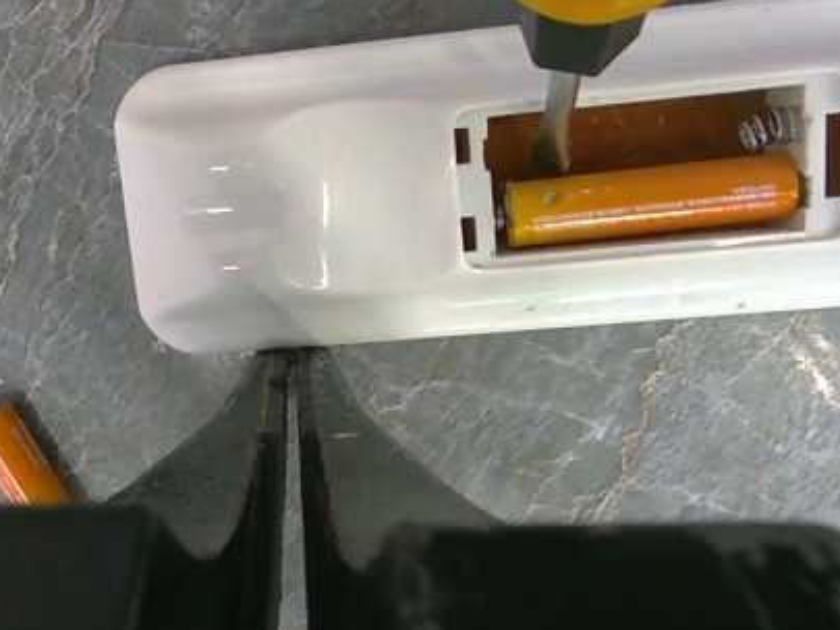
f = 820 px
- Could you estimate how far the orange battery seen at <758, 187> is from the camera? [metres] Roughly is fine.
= 0.12
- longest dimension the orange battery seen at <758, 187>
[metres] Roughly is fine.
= 0.04
